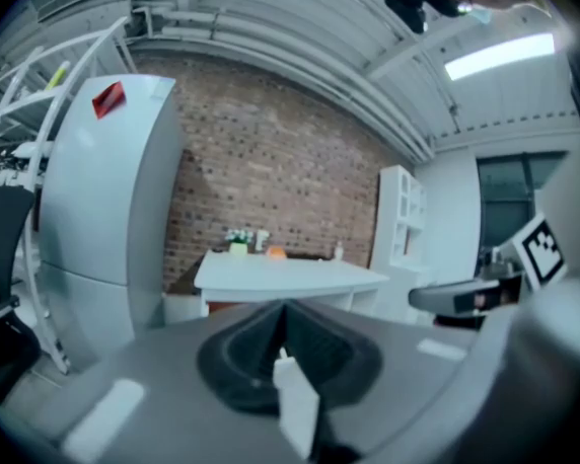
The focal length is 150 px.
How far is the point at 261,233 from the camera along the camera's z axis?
108.8cm

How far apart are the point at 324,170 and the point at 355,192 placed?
46.2 cm

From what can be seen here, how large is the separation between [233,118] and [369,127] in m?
1.73

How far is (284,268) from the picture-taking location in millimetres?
894

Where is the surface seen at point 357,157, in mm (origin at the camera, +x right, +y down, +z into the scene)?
(781, -845, 1563)

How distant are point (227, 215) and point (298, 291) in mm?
725

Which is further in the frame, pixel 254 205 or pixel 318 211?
pixel 318 211

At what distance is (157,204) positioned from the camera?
0.61 metres

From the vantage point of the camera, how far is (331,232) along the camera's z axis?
1474 millimetres

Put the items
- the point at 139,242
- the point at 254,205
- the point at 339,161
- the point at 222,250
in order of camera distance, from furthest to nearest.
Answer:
the point at 339,161 → the point at 254,205 → the point at 222,250 → the point at 139,242

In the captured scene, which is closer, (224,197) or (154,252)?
(154,252)

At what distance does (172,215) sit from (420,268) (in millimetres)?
2299

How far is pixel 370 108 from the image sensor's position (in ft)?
4.37

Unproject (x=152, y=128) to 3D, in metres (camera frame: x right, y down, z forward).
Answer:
(-0.490, -0.371, 0.354)

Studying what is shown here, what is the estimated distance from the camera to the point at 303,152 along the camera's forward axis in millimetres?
1264

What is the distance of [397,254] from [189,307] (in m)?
2.15

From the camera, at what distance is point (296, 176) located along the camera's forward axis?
1.26 meters

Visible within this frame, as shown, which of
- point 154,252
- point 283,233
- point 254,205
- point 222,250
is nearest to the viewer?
point 154,252

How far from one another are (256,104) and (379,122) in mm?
1540

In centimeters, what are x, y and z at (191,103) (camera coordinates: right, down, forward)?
(-75.0, -98.7, 81.0)

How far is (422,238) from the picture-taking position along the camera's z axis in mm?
1943

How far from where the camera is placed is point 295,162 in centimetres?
124.0
